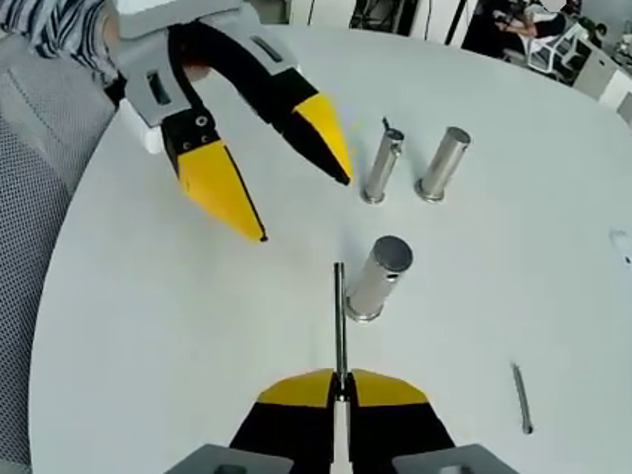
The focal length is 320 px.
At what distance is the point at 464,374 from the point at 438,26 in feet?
6.94

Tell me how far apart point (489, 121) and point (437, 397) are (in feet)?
1.10

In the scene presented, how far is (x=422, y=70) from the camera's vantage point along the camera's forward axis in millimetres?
395

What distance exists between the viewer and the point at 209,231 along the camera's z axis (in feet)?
0.69

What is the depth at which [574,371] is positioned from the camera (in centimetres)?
17.1

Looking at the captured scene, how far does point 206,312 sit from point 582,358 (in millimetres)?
290

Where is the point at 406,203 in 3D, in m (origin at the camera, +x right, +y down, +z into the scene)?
(0.072, -0.027, 0.244)

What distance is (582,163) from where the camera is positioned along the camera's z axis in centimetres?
33.6

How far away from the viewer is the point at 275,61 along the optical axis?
153mm

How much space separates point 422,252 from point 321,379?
5.71 inches

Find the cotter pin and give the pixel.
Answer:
(339,316)

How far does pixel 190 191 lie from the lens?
12.1cm

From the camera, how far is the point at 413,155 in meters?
0.28

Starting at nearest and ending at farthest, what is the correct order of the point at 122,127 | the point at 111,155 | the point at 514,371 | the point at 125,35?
the point at 125,35 < the point at 514,371 < the point at 111,155 < the point at 122,127

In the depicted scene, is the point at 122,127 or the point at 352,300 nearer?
the point at 352,300

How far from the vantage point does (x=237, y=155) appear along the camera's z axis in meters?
0.26

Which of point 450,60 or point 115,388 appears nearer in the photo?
point 115,388

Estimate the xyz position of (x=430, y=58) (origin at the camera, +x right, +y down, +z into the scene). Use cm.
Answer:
(18.2, -28.7, 42.7)
